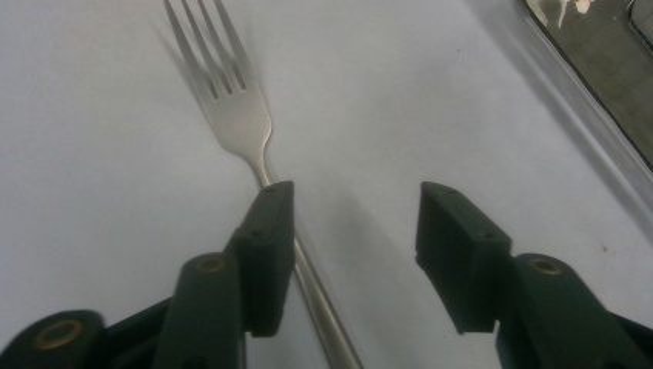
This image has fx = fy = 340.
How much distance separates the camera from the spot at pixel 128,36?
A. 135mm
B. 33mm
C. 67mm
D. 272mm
A. 135mm
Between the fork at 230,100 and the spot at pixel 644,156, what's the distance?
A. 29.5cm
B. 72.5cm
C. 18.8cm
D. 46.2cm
C. 18.8cm
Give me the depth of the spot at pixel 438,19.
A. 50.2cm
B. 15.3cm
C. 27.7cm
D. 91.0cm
B. 15.3cm
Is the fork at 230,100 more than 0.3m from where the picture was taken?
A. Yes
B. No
B. No
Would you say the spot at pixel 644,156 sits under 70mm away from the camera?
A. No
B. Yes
A. No
